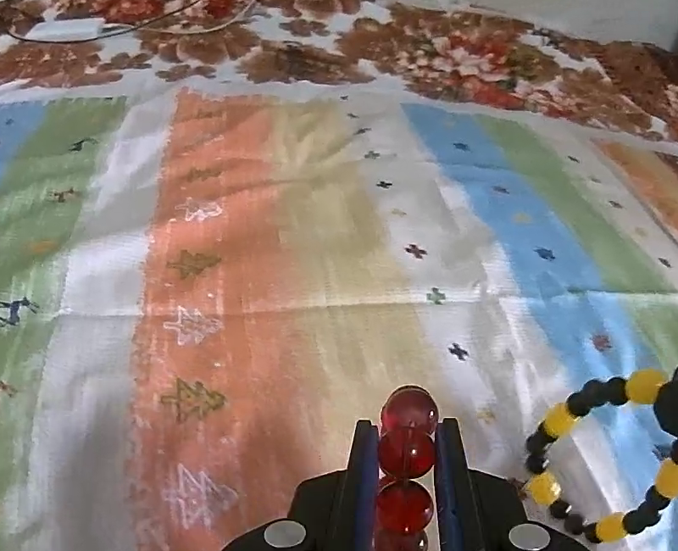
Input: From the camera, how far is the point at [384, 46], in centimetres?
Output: It's 86.5 centimetres away.
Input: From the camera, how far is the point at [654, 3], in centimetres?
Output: It's 102.7 centimetres away.
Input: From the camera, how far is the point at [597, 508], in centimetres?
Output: It's 27.6 centimetres away.
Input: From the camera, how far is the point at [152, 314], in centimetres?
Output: It's 36.6 centimetres away.
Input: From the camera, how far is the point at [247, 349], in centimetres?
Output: It's 35.5 centimetres away.
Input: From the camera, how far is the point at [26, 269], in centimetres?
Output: It's 37.3 centimetres away.
